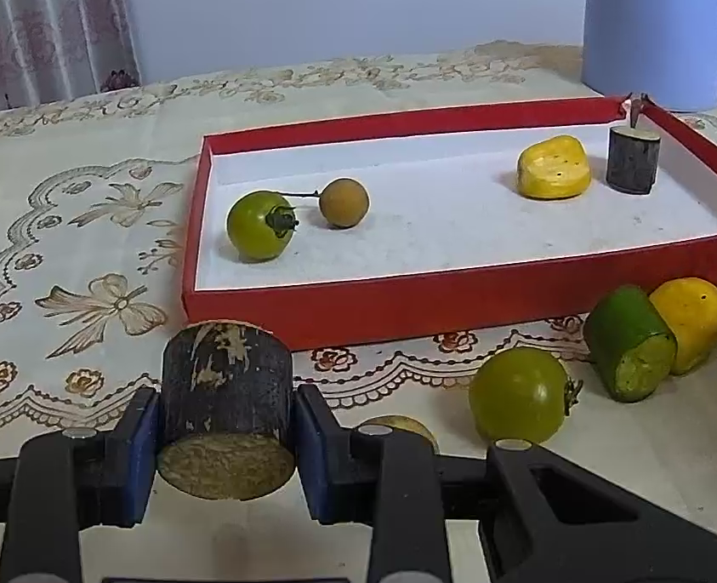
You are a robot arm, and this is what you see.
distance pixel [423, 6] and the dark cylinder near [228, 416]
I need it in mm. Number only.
1207
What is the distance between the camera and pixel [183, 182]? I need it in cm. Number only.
41
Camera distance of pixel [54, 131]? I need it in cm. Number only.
52
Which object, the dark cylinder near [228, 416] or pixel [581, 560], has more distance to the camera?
dark cylinder near [228, 416]
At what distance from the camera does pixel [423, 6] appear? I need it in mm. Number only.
1169
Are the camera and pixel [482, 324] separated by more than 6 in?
Yes.
